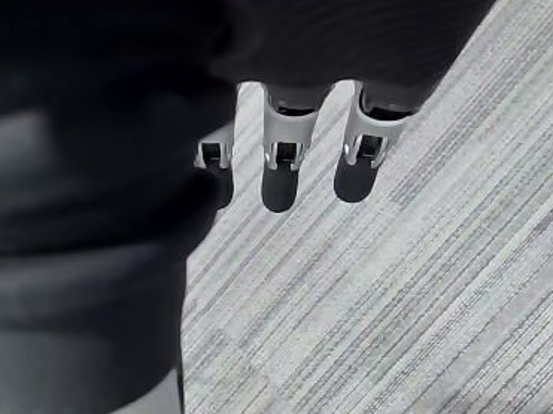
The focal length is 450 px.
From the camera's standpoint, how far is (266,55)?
0.270ft

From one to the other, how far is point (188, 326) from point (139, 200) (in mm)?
624

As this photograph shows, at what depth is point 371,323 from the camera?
57.4 cm

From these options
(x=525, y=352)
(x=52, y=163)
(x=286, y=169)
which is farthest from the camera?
(x=525, y=352)

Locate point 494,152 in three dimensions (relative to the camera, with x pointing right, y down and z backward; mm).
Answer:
(266, -64, -622)

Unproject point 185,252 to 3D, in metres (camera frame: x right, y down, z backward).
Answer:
(-0.014, 0.007, -0.069)

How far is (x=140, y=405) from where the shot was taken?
0.07 metres

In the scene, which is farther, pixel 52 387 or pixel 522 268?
pixel 522 268

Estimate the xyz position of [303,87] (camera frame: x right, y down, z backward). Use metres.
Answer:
(0.005, -0.024, -0.097)

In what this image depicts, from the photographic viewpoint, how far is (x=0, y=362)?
6.2 centimetres

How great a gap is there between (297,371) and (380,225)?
0.22 metres

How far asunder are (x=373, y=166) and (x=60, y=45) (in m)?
0.14

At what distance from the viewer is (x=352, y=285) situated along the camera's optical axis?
0.60 metres

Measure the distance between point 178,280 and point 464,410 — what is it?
54.3cm

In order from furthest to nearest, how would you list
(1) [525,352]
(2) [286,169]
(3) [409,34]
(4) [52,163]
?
(1) [525,352] > (2) [286,169] > (3) [409,34] > (4) [52,163]

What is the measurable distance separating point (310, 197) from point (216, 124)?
0.61 meters

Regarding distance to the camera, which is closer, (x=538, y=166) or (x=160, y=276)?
(x=160, y=276)

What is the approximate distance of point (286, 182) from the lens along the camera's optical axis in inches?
7.51

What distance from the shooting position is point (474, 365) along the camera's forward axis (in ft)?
1.75

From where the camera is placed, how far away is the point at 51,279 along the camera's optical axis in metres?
0.06

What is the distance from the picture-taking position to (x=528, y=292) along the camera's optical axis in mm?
550

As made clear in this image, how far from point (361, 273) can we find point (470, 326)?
0.444 ft

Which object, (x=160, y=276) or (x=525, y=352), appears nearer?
(x=160, y=276)
